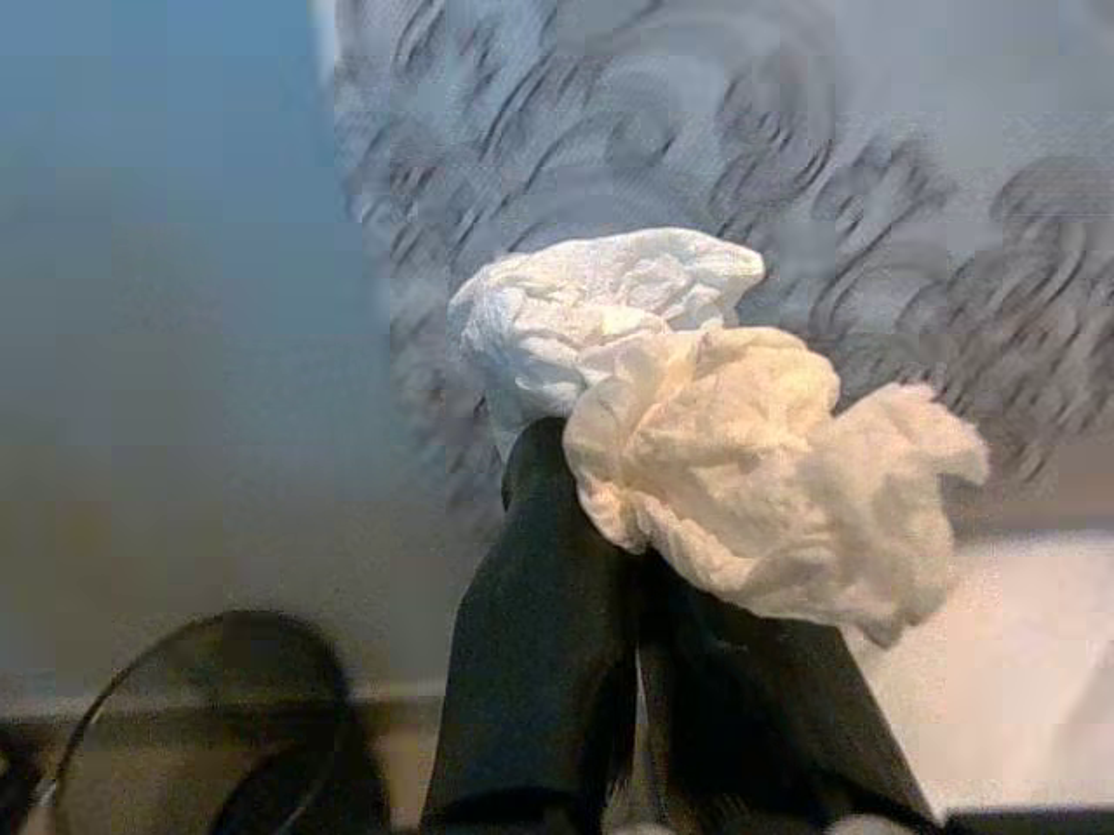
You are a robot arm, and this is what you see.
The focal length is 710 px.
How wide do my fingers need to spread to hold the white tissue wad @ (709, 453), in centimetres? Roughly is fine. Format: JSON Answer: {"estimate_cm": 4}
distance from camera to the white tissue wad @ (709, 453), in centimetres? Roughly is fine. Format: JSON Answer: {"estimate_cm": 6}
